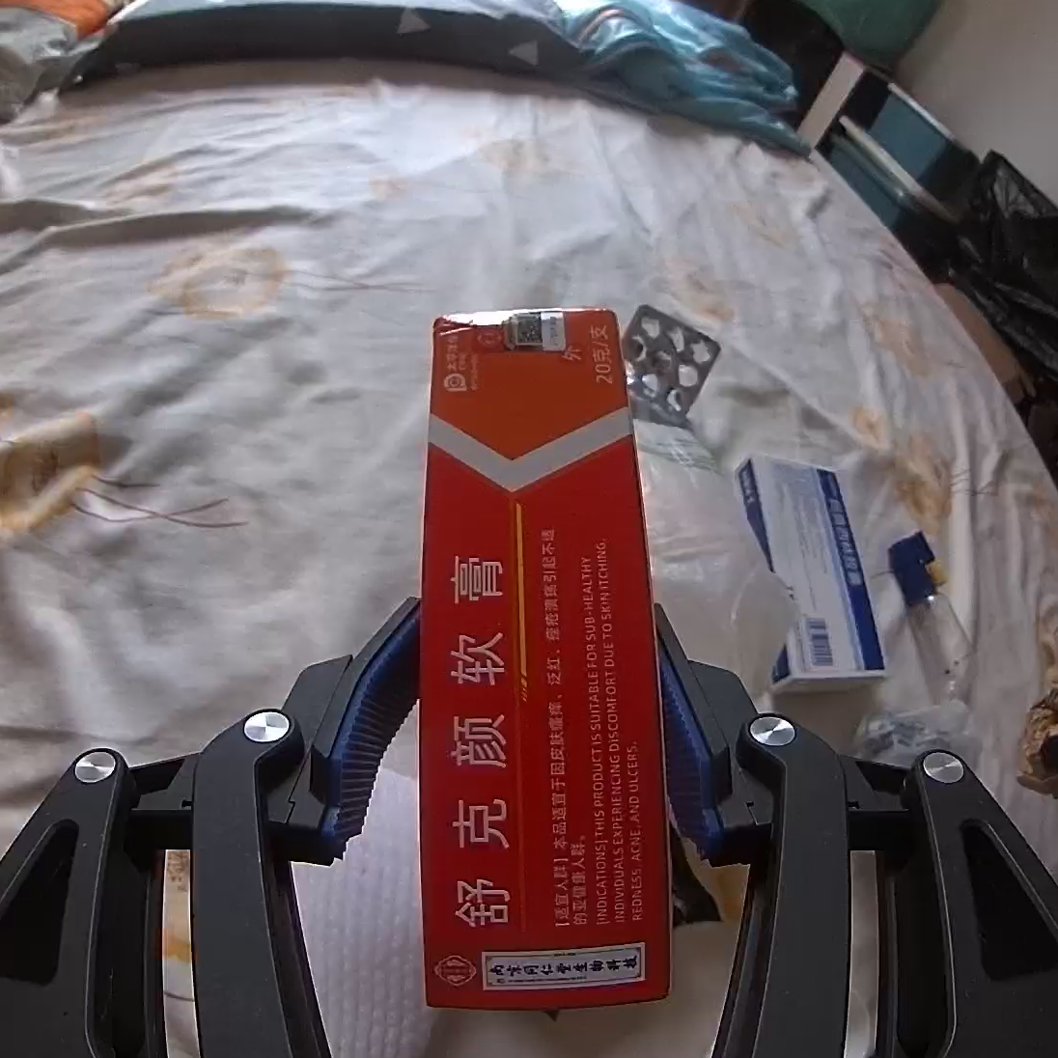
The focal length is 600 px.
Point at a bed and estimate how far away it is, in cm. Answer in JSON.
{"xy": [137, 427], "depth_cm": 26.0}
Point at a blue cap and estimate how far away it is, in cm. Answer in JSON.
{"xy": [909, 564], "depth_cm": 30.7}
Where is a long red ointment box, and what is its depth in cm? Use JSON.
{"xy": [537, 649], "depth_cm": 9.9}
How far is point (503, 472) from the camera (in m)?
0.115
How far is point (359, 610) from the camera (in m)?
0.240
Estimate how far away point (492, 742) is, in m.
0.092
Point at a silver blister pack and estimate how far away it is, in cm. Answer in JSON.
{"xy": [668, 365], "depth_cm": 34.2}
